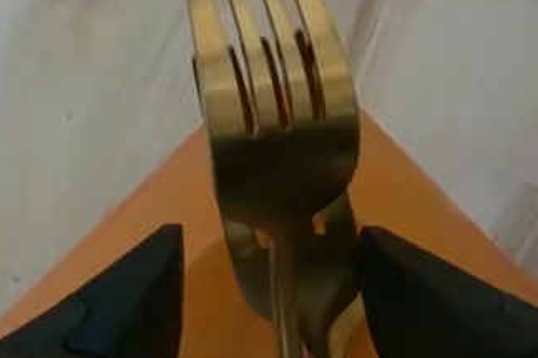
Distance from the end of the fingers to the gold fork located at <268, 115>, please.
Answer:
around 3.4 cm
